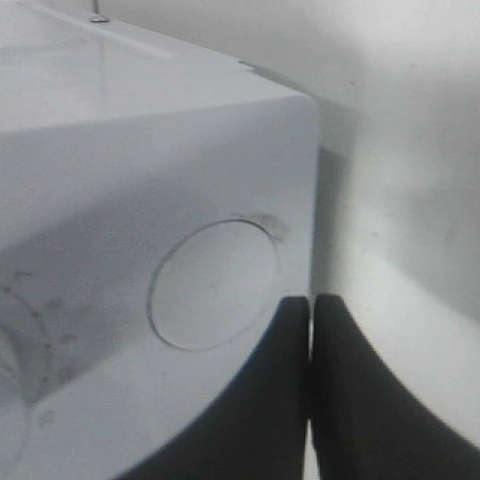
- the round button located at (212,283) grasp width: 36 mm.
